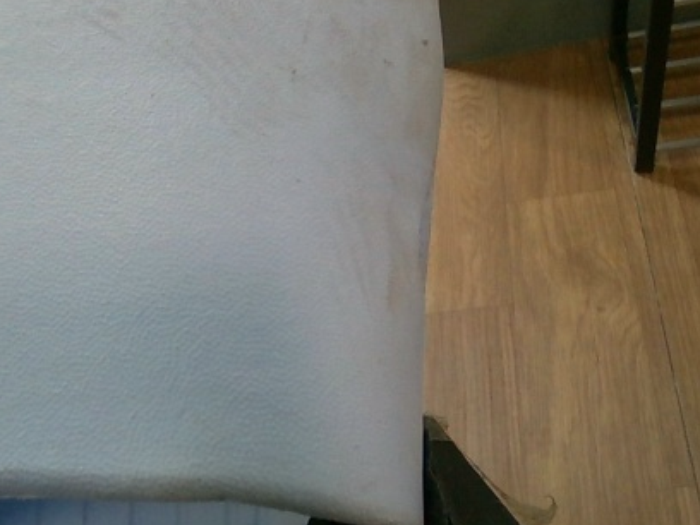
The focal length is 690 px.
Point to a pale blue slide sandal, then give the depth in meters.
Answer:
(156,251), 0.073 meters

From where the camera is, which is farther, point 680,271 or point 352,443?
point 680,271

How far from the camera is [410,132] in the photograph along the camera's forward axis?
0.314 feet

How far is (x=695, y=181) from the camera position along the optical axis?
2.208 ft

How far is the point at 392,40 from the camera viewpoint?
0.097 m

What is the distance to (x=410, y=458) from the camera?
0.261 ft

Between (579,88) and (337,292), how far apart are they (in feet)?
2.580

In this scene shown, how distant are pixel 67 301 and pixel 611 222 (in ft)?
2.173

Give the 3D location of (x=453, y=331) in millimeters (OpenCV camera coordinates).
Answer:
(96, 65, 638)

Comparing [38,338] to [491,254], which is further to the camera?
[491,254]

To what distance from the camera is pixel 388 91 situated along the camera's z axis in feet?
0.309

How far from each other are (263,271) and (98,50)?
35 mm

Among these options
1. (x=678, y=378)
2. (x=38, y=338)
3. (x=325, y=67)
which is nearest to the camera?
(x=38, y=338)

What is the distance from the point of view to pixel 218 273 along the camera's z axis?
73 millimetres

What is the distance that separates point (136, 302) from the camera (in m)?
0.070

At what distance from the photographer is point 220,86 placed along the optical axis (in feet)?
0.274

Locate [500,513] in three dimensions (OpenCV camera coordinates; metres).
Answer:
(0.016, 0.027, 0.073)
